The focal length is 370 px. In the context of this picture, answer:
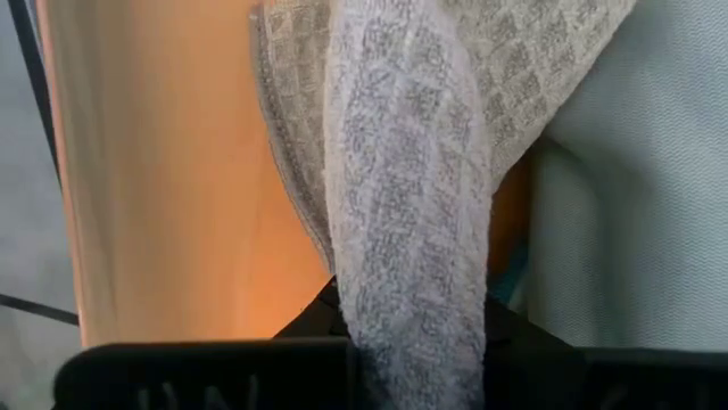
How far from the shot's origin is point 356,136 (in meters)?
0.06

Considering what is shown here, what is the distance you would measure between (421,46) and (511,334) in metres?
0.05

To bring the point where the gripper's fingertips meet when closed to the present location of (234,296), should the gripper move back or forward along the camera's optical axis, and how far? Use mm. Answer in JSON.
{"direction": "forward", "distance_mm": 41}

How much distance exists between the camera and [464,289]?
6.7cm

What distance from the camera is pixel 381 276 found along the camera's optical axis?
0.213ft

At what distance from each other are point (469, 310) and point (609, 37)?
0.246 feet

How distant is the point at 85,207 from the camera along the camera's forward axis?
0.501ft

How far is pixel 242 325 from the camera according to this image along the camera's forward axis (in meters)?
0.15

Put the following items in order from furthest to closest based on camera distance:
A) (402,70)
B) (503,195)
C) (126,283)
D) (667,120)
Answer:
1. (126,283)
2. (503,195)
3. (667,120)
4. (402,70)

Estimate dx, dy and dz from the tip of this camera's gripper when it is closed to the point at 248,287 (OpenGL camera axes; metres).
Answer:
(-0.058, -0.013, -0.040)

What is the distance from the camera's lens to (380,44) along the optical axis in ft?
0.20

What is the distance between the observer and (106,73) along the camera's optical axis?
0.462ft

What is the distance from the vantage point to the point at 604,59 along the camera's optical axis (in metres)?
0.09

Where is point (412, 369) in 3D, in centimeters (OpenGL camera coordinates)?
(0.8, -2.8, -6.5)

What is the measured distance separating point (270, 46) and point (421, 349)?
3.75 inches

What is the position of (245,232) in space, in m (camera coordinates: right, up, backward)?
(-0.049, -0.009, -0.148)

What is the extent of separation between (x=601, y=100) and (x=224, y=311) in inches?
5.89

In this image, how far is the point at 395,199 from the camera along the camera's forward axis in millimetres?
64

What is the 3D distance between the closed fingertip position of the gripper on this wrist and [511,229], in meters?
0.05

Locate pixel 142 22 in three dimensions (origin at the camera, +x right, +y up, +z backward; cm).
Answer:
(-8.1, 6.7, -13.1)

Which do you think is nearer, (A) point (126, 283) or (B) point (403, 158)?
(B) point (403, 158)

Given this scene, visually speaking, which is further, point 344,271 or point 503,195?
point 503,195

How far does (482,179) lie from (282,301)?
0.351 ft

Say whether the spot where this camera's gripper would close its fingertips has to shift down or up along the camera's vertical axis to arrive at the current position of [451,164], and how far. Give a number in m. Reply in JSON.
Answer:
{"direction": "up", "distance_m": 0.027}

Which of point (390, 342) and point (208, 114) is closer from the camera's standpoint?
point (390, 342)

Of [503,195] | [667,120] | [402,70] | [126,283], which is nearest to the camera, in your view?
[402,70]

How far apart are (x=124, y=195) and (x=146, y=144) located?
0.082 ft
